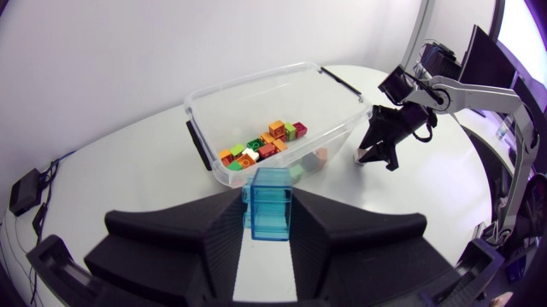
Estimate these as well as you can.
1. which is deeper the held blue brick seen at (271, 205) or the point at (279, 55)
point at (279, 55)
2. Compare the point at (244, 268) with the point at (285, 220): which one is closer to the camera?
point at (285, 220)
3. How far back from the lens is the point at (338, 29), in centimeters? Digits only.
68.9
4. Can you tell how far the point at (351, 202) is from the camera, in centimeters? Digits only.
36.8
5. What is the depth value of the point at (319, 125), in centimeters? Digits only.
47.9
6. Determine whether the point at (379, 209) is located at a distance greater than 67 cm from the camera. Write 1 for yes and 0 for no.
0
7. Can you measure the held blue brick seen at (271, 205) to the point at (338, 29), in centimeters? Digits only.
83.5
